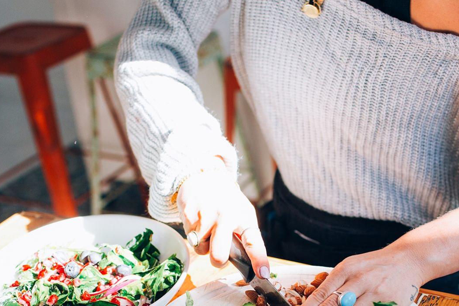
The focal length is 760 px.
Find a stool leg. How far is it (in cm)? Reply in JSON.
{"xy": [47, 138], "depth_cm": 216.4}
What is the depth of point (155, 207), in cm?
112.9
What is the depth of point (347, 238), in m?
1.31
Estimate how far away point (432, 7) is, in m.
1.09
